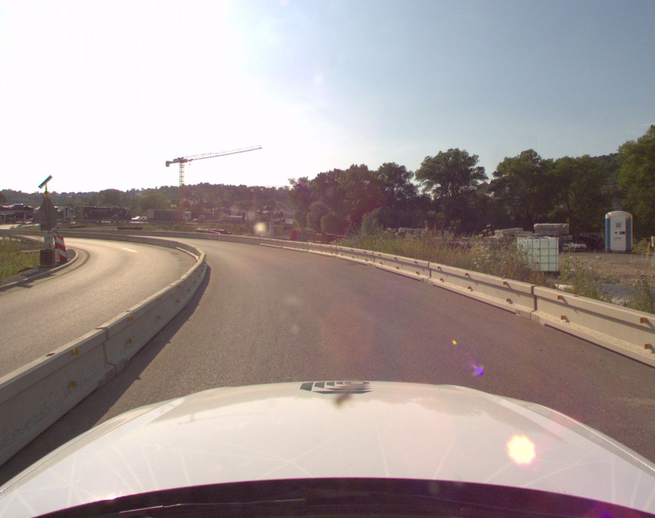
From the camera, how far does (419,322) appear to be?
656cm

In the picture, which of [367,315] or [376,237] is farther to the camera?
[376,237]

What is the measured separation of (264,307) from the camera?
7.92m

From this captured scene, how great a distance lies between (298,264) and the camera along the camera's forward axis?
1583 centimetres

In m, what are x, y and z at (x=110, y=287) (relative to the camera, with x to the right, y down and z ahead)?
(-5.74, 0.72, 11.39)

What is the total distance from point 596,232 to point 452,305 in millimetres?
26601

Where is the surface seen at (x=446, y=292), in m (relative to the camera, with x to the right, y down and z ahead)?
(2.49, 0.68, 8.99)

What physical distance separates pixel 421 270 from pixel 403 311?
12.9ft

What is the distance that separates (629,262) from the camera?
18537 millimetres

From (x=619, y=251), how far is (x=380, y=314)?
22280mm

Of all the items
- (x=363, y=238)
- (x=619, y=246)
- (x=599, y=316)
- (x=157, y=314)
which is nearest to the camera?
(x=599, y=316)

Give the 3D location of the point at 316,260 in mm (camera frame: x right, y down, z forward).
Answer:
(-438, 14, 17444)

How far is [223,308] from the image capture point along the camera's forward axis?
803cm

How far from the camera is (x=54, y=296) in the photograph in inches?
405

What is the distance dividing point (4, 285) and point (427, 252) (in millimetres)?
11568

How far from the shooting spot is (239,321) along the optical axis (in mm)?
6865

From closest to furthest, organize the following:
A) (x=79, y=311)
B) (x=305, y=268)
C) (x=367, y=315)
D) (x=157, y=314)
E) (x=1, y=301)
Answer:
(x=157, y=314), (x=367, y=315), (x=79, y=311), (x=1, y=301), (x=305, y=268)

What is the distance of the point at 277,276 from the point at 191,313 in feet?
16.7

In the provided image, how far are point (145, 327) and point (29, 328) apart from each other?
8.05 feet

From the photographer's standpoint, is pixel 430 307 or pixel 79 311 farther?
pixel 79 311

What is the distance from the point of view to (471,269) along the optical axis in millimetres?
9056

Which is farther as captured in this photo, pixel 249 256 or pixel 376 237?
pixel 249 256

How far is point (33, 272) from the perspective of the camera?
602 inches
